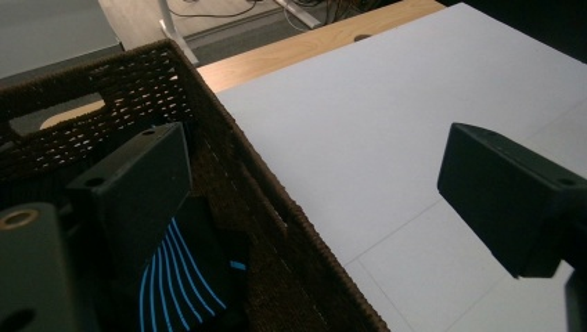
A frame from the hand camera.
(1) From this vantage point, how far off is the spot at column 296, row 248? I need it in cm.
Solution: 21.7 cm
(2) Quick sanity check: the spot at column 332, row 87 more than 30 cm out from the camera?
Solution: Yes
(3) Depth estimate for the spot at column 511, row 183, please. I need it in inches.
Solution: 2.8 in
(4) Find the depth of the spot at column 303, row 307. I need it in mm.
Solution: 262 mm
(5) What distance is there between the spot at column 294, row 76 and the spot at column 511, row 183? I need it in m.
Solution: 0.418 m
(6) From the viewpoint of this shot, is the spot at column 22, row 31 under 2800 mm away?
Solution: Yes
